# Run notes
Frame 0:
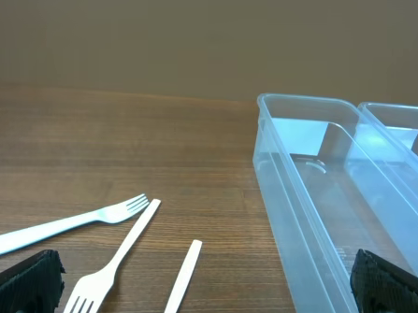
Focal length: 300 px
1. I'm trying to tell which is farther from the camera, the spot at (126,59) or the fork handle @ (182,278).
the spot at (126,59)
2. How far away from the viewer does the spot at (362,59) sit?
about 591 millimeters
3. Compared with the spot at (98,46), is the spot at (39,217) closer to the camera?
yes
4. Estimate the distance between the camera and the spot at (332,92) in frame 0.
about 627 millimeters
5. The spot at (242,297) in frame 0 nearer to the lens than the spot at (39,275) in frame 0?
no
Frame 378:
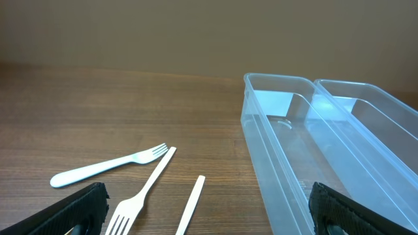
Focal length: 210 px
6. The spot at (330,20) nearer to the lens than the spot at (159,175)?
no
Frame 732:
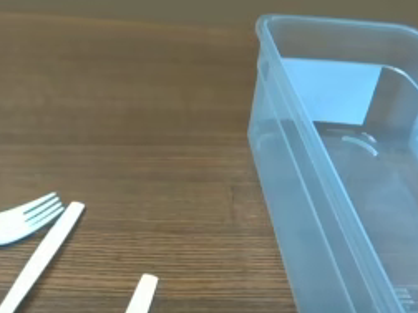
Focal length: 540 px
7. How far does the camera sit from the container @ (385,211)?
about 396 millimeters
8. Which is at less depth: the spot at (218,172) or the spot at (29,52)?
the spot at (218,172)
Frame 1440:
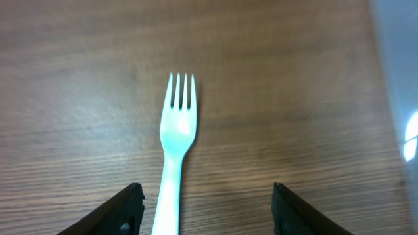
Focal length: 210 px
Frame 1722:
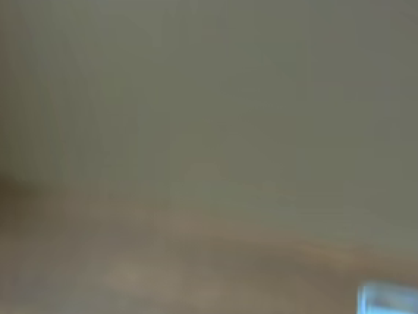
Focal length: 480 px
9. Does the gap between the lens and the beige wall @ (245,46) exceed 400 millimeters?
yes
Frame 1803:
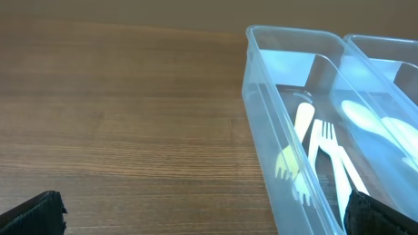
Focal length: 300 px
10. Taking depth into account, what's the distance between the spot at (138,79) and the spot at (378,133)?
about 341 millimeters
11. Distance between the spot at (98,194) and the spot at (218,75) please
about 267 millimeters
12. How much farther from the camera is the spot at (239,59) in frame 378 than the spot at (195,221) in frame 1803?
324 millimeters
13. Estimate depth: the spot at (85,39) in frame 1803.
about 519 millimeters
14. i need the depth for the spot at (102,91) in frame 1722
about 748 millimeters
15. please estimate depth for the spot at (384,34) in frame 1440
about 165 millimeters
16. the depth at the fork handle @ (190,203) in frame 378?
about 273 millimeters
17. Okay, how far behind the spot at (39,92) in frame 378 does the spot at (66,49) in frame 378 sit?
about 103 millimeters
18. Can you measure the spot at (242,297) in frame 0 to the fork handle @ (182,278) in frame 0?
about 56 millimeters
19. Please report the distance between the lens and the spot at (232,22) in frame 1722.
about 653 millimeters
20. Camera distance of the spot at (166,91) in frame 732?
about 488 millimeters
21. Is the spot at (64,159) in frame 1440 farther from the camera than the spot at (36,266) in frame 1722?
no
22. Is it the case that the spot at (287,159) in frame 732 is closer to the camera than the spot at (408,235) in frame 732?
yes
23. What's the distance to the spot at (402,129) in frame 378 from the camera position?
about 356 millimeters
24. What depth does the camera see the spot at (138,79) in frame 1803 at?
about 440 millimeters
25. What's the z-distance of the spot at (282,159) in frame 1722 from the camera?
about 733 millimeters
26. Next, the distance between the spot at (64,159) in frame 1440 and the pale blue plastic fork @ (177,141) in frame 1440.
about 83 millimeters
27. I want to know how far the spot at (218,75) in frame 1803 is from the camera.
about 474 millimeters
